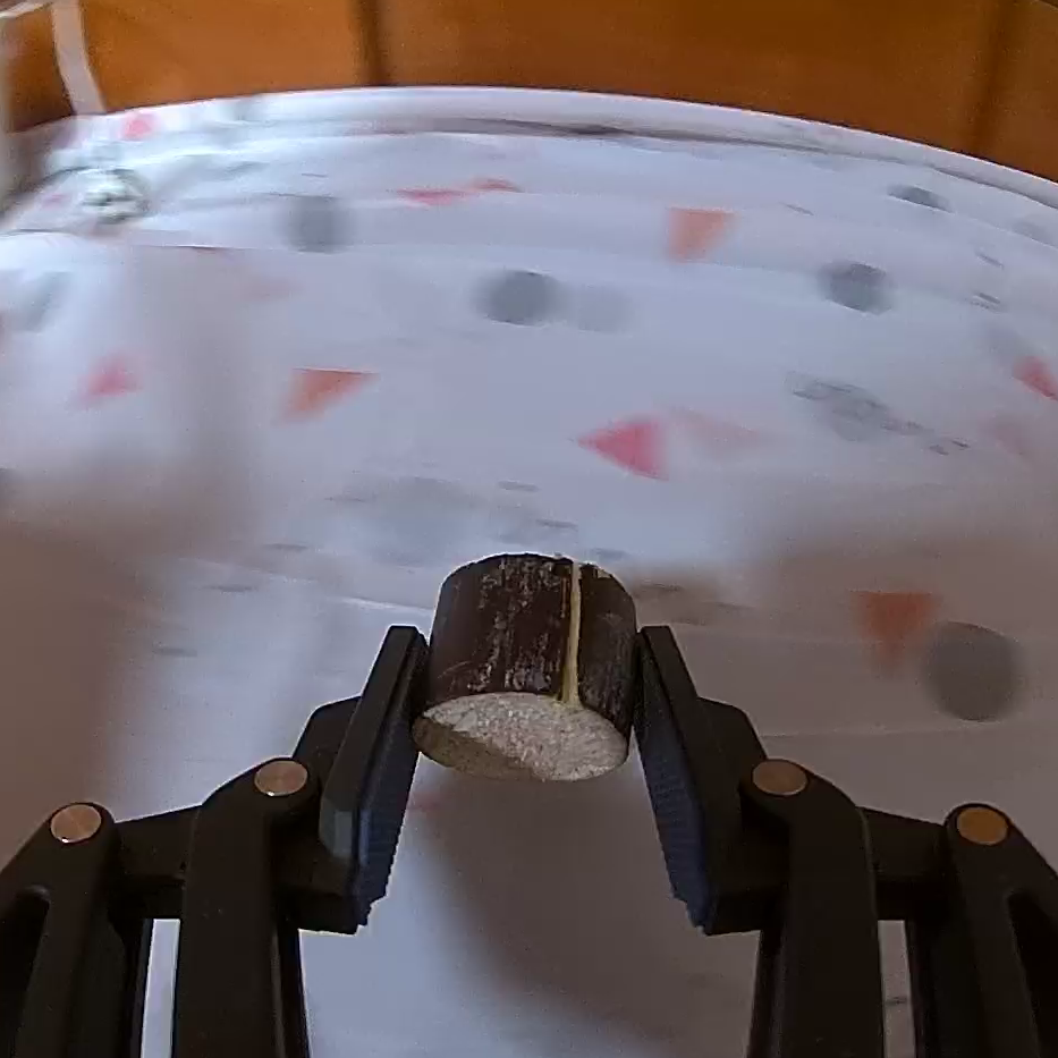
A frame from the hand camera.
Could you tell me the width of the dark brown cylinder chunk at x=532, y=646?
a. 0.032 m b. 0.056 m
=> a
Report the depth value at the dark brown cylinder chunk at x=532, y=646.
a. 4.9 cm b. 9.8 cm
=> b
